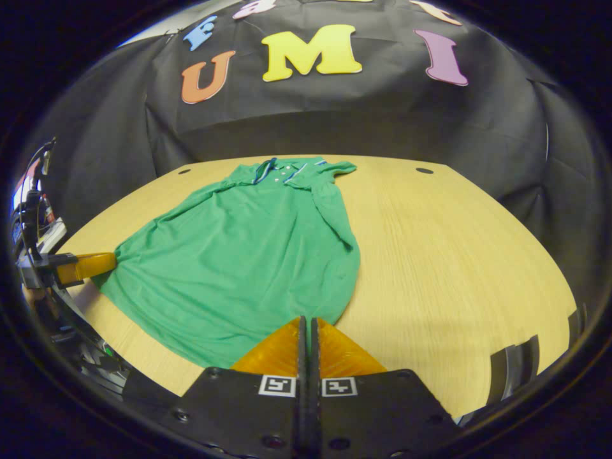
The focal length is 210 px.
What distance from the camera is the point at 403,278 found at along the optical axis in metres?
0.189

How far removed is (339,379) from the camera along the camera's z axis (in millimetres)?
62

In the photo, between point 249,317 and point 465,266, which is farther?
point 465,266

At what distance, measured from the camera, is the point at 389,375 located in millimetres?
60

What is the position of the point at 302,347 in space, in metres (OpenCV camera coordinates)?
(-0.003, 0.076, 0.098)

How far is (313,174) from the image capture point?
0.439 metres

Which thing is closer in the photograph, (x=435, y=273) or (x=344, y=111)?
(x=435, y=273)

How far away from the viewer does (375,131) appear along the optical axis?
564mm

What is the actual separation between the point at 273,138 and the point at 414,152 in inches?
19.42

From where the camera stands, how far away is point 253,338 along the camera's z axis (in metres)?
0.144

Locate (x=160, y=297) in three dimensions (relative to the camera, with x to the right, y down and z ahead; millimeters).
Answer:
(-165, 85, 175)

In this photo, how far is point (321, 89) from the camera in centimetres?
51.3

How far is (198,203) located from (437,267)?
1.373ft

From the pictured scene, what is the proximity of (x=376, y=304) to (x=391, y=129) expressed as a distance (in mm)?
619

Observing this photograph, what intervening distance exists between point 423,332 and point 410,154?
0.647 metres

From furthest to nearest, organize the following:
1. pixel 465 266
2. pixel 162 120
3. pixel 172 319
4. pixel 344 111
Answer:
1. pixel 162 120
2. pixel 344 111
3. pixel 465 266
4. pixel 172 319

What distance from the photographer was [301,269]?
0.705 feet

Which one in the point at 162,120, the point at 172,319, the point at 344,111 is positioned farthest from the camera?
the point at 162,120

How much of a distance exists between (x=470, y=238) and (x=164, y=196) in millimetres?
677

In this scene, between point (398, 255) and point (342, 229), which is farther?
point (342, 229)

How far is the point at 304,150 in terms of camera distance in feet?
2.209

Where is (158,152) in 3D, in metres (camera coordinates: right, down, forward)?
(-0.754, -0.449, 0.764)

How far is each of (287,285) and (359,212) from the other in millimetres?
176
